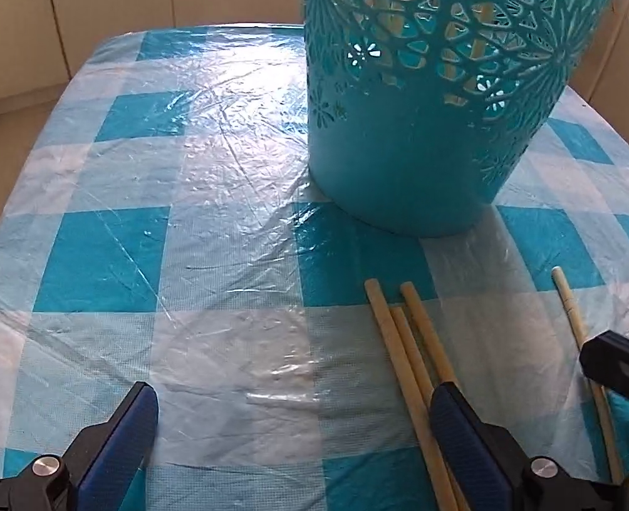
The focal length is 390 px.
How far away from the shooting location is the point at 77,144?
0.202 meters

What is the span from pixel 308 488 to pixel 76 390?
0.090 m

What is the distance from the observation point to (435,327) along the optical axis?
15.1cm

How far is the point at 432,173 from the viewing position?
14.9 cm

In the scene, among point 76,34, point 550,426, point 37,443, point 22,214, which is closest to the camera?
point 37,443

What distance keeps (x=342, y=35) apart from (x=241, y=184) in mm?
94

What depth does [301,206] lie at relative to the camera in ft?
0.608

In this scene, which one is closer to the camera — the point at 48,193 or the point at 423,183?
the point at 423,183

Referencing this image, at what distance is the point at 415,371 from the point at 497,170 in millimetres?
92

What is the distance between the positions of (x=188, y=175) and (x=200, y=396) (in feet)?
0.383

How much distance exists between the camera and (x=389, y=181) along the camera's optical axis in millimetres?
158

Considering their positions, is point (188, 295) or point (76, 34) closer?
point (188, 295)

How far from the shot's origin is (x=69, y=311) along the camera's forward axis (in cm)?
13.6

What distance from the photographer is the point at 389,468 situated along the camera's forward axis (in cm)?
11.4

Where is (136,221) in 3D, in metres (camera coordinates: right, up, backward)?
(-0.084, 0.017, -0.169)

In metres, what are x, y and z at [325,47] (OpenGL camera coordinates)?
(0.005, 0.080, -0.134)

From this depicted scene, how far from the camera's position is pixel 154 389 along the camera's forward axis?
0.401 feet

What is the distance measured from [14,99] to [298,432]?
1515 millimetres

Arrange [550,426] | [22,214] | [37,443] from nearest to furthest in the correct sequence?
[37,443] < [550,426] < [22,214]

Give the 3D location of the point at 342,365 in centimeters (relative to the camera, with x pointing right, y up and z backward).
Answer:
(1.0, -4.0, -13.7)

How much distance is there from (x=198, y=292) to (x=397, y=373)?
8.3 cm

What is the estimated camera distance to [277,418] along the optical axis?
0.122m

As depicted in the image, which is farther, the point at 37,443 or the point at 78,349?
the point at 78,349
